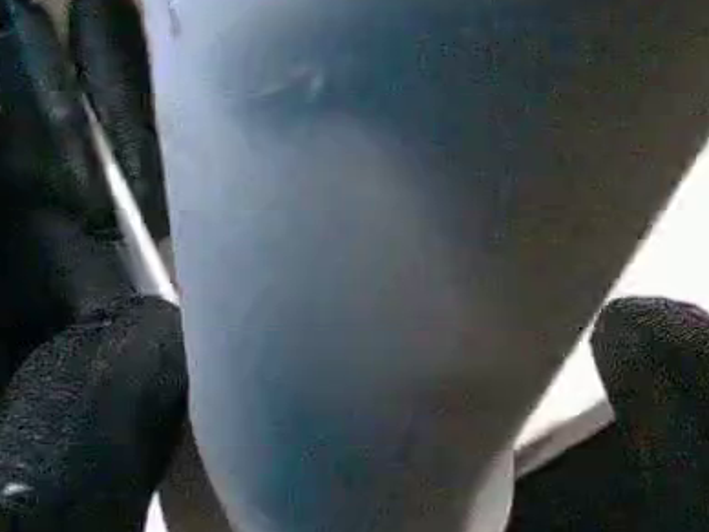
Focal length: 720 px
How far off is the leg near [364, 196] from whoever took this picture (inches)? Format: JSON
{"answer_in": 2.0}

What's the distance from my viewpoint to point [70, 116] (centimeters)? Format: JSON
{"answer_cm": 20.5}

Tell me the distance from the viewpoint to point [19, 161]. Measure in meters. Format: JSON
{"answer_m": 0.210}

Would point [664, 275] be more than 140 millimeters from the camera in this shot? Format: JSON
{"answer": true}

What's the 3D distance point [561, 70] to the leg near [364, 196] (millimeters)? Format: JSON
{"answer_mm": 15}

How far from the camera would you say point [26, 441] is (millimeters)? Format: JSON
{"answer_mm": 67}

